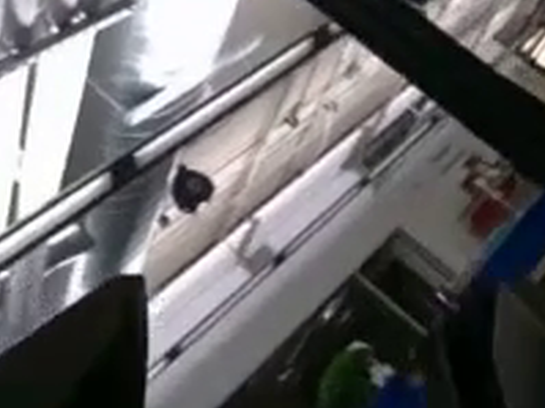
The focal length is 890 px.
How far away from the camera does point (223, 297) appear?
4846mm

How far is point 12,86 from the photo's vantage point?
100.16 inches

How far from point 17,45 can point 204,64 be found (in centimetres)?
95.0

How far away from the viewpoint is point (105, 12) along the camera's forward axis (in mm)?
2622

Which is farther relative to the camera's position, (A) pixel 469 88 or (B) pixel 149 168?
(B) pixel 149 168

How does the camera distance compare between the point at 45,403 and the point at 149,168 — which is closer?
the point at 45,403

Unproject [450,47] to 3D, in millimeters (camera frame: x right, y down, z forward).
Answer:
(119, -105, 599)

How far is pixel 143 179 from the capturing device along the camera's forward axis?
347.2 centimetres

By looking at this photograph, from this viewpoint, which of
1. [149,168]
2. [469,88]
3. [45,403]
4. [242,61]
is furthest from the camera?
[242,61]

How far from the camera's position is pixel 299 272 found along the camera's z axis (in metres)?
5.004

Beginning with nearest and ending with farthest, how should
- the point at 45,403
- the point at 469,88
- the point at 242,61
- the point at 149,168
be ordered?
the point at 45,403 < the point at 469,88 < the point at 149,168 < the point at 242,61

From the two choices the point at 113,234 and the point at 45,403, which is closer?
the point at 45,403

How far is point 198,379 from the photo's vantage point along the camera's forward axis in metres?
4.784

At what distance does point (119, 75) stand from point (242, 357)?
89.12 inches

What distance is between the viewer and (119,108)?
3.142 meters

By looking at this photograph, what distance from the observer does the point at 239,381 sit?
4.780 metres

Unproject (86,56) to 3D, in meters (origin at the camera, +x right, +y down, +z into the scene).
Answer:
(-0.575, -0.457, 2.717)

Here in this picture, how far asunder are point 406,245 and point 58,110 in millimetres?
2720

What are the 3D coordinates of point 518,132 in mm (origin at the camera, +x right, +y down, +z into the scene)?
(160, -47, 584)

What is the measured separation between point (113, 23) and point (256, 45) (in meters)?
1.129

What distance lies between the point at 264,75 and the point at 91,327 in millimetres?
3529

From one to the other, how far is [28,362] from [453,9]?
512.8 centimetres

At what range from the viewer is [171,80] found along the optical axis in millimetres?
3209
